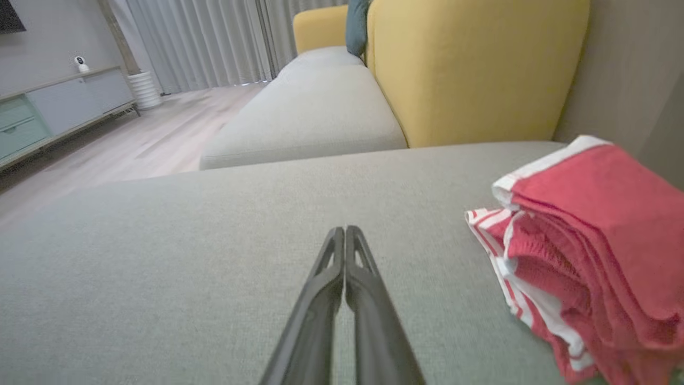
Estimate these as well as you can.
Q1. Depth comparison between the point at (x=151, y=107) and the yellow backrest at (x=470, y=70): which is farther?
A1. The point at (x=151, y=107) is the farther one.

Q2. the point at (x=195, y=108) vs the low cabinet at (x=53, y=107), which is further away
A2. I think the point at (x=195, y=108).

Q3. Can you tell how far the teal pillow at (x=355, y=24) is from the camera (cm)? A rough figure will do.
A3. The teal pillow at (x=355, y=24) sits about 159 centimeters away.

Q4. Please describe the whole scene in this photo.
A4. A gripper with its jaws together is held over a grey sofa seat in a living room, with a folded stack of red and white fabric on the right. Yellow sofa backs and a dark teal pillow are further back. Grey curtains, a wooden floor and a low cabinet are in the background.

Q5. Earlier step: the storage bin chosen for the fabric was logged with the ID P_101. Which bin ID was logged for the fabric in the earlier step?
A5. The logged bin ID was P_101.

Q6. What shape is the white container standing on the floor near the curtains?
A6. It is round and roughly cylindrical, with ridged sides.

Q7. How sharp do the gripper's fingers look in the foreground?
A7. Slightly blurry

